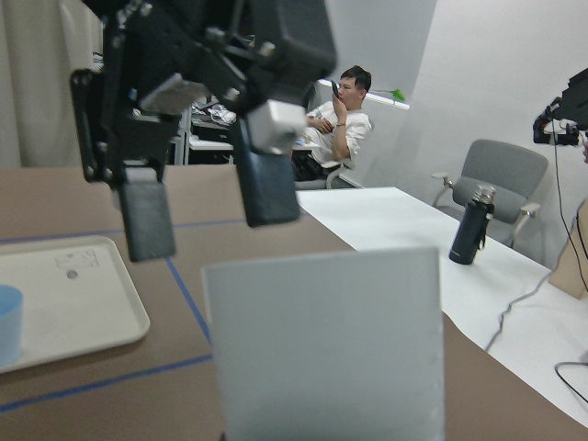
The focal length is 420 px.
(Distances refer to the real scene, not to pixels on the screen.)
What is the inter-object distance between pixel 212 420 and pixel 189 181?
2.614ft

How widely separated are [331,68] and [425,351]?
14.9 centimetres

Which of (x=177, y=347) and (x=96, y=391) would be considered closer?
(x=96, y=391)

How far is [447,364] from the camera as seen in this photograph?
64.4cm

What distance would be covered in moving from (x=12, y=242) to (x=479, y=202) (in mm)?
1074

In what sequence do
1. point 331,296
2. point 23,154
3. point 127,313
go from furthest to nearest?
point 23,154
point 127,313
point 331,296

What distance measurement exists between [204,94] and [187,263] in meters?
0.576

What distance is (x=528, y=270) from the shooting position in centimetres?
123.8

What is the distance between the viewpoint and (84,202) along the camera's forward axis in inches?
37.65

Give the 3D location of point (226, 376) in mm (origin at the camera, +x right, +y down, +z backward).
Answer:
(-23, 54, -145)

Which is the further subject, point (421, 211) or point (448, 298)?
point (421, 211)

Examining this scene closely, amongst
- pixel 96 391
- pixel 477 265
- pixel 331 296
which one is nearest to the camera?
pixel 331 296

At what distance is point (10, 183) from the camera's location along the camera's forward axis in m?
0.991

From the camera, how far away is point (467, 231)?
117.5 centimetres

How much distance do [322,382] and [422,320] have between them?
0.037 meters

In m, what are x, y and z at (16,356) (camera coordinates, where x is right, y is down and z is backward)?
(-0.344, 0.170, -0.521)

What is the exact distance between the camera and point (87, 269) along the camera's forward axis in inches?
28.39

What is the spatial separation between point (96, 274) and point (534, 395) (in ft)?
2.310

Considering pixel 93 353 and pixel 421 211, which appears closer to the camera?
pixel 93 353

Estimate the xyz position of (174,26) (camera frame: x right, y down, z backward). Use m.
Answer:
(-0.066, -0.105, -0.230)

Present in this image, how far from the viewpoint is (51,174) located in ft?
3.532

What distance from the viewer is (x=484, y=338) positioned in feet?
2.956

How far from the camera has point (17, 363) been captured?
515 millimetres
